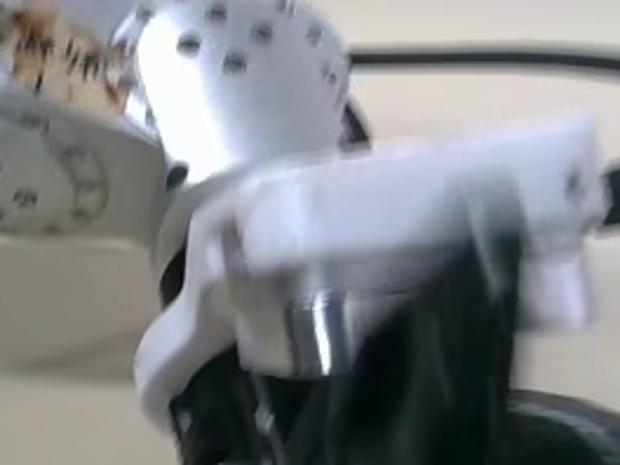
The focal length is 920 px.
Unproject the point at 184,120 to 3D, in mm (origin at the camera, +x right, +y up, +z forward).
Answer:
(-28, 25, 205)

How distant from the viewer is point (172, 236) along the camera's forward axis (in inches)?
8.24

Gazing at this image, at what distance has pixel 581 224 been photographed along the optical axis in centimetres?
13.2

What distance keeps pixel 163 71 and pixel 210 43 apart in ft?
0.042

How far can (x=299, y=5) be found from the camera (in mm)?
233

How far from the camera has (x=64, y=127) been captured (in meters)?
0.203

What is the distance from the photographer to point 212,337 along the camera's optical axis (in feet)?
0.575

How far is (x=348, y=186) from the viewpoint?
0.120 metres

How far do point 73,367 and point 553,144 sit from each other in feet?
0.518

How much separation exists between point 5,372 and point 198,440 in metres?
0.086

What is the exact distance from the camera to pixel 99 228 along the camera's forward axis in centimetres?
22.2

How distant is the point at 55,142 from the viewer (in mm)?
205

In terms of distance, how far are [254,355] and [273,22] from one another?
0.361 feet

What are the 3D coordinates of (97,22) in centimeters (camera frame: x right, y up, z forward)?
(-5.1, 5.0, 21.9)

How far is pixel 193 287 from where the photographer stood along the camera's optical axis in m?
0.170

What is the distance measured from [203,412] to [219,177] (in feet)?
0.166

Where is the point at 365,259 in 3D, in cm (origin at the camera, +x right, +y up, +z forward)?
(0.6, -0.4, 11.7)
